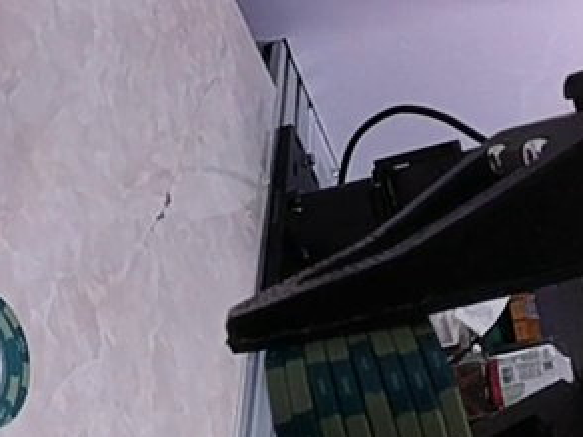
what's the real distance point [66, 336] to point [356, 314]
(Unit: cm) Just the number. -> 14.2
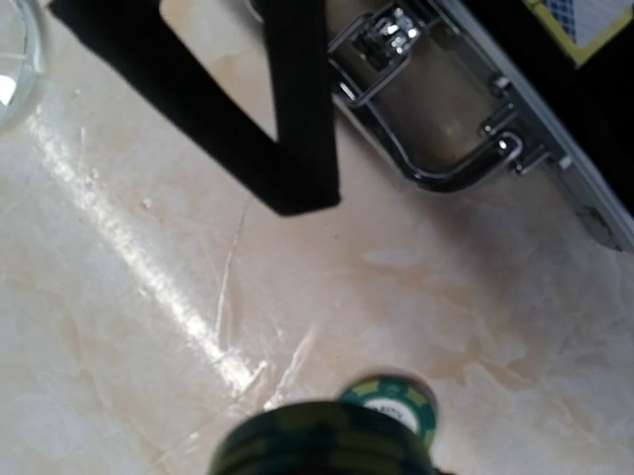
what's the real distance point [557, 306] to point [320, 386]
(Unit: cm) Just the number. -> 9.1
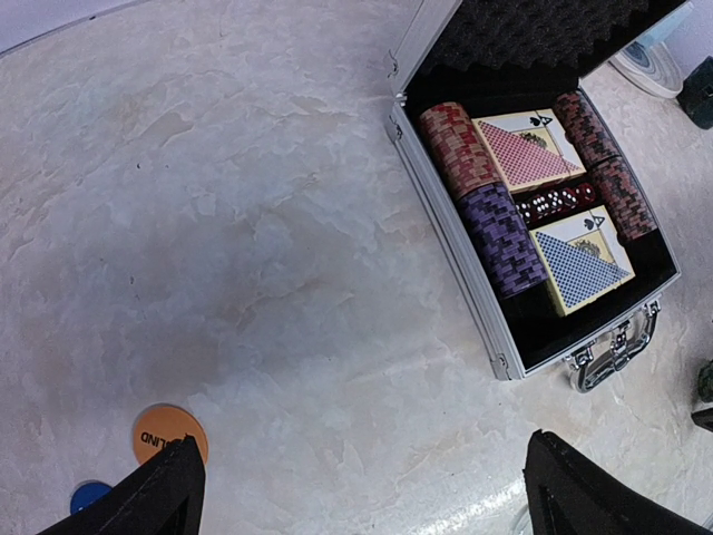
what's the real distance point [128, 103] to point [508, 231]
(Unit: cm) Just the number. -> 30.6
